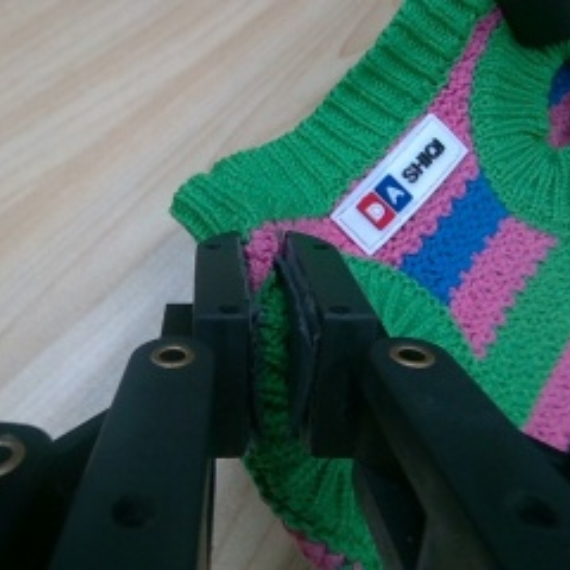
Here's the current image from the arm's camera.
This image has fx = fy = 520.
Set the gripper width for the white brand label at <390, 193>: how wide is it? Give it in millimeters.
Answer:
14 millimeters.
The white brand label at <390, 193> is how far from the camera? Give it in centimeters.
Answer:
12.1 centimeters.
